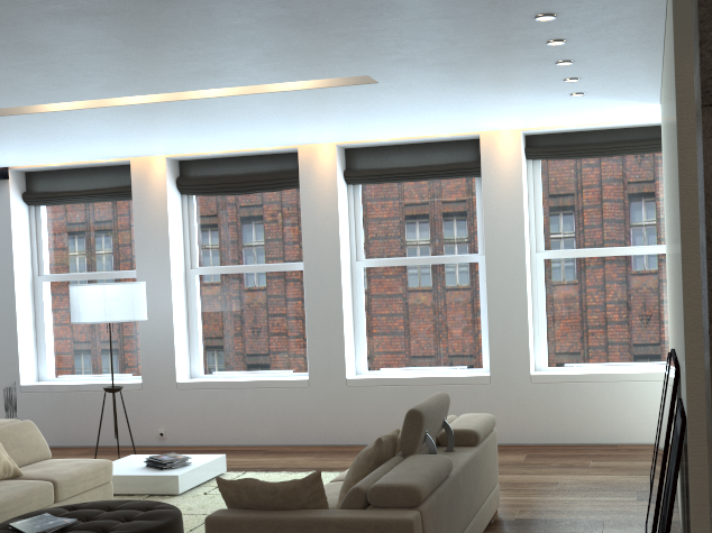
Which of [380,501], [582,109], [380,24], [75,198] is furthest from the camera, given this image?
[75,198]

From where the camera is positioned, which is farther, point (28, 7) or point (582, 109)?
point (582, 109)

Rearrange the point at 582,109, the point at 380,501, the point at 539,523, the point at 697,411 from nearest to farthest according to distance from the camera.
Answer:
1. the point at 697,411
2. the point at 380,501
3. the point at 539,523
4. the point at 582,109

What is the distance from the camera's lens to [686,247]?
4247mm

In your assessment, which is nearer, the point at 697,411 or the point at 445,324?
the point at 697,411

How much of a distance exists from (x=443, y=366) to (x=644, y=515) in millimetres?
3711

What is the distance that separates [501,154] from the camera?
948 centimetres

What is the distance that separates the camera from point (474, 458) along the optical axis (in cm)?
591

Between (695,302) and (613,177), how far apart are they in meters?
5.49

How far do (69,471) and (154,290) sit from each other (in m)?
3.54

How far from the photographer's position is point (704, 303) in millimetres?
2424

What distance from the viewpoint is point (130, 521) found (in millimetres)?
5724

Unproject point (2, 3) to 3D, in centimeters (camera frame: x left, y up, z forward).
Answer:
(162, 120, 475)

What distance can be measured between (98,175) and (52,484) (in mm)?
4847

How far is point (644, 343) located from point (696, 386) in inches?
210

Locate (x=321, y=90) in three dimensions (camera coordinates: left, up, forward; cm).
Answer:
(24, 123, 707)

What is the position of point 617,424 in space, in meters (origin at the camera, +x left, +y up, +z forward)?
(-2.45, -1.49, 9.16)

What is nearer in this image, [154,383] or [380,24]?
[380,24]

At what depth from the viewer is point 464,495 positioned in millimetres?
5549

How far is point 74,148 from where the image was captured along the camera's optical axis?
9.58 metres

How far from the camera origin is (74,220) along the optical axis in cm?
1121

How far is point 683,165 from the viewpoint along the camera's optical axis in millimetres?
4252

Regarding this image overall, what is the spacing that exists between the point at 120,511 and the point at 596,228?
5.53 metres
